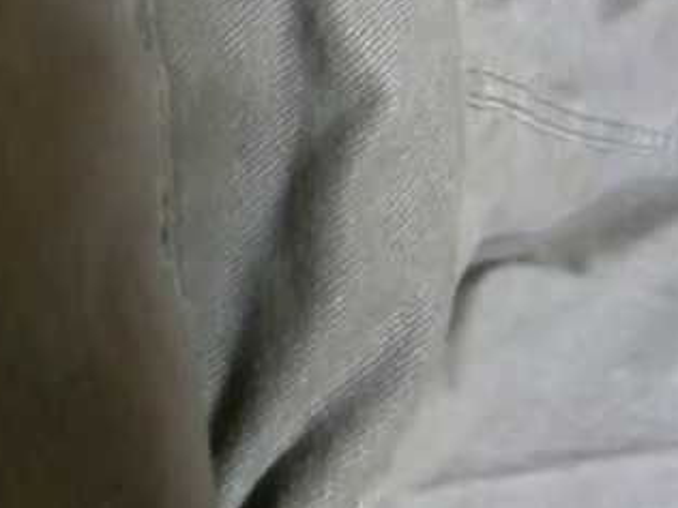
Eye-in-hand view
<question>Please tell me the depth of point (567,151) as seen from the camera.
[A] 31 centimetres
[B] 50 centimetres
[C] 19 centimetres</question>
<answer>[A] 31 centimetres</answer>
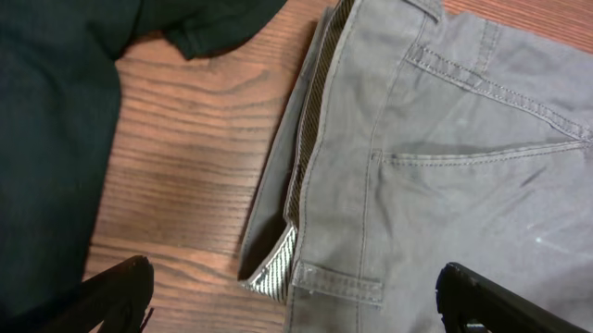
<question>Please tell me the depth of point (204,217) as seen from the camera.
[A] 10 centimetres
[B] 18 centimetres</question>
<answer>[B] 18 centimetres</answer>
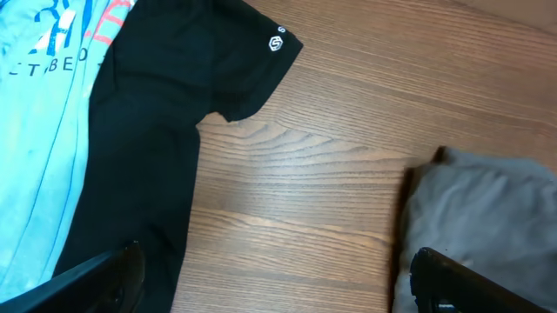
<question>Please tell me the depth of point (97,190) as seen from the camera.
[A] 32 centimetres
[B] 15 centimetres
[C] 7 centimetres</question>
<answer>[A] 32 centimetres</answer>
